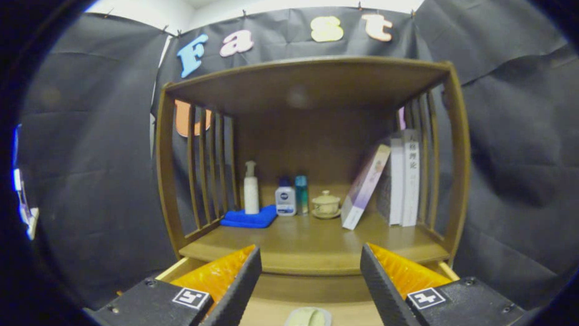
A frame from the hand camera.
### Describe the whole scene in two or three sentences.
A wooden shelf unit with slatted sides stands in front of dark fabric, with colourful cut-out letters hung above it. On the shelf are a blue cloth, some bottles, a small lidded pot, and a few books or boxes on the right. Two gripper jaws with orange parts and black-and-white markers reach in from the bottom of the view.

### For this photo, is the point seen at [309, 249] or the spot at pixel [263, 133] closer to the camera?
The point seen at [309, 249]

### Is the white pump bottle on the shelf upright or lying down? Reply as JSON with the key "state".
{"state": "upright"}

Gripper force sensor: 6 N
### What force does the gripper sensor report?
The gripper force sensor reports 6 N.

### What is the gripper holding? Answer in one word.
Nothing

